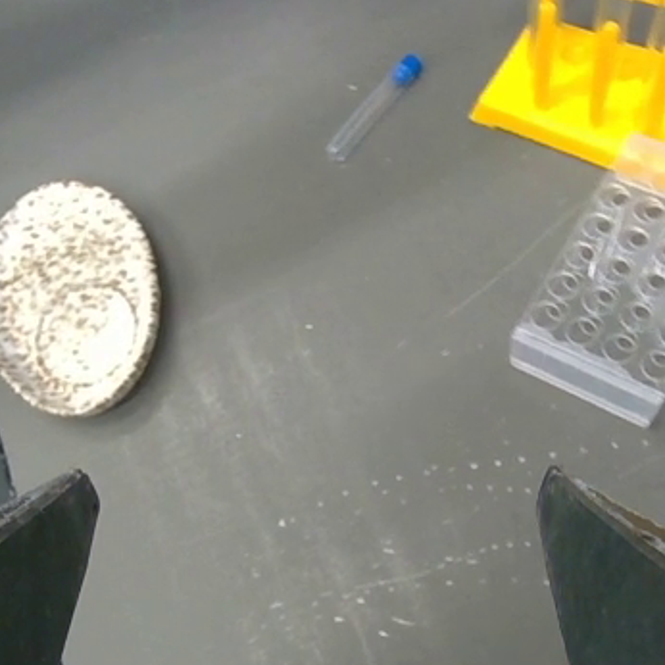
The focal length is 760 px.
Q1. To push the yellow test-tube rack near (575, 91) off the farther of the photo's left and right edges, which side of it do I poke, left or right?
A1. right

Q2. Which half of the photo should I crop off to remove the part of the yellow test-tube rack near (575, 91), right or left?
A2. right

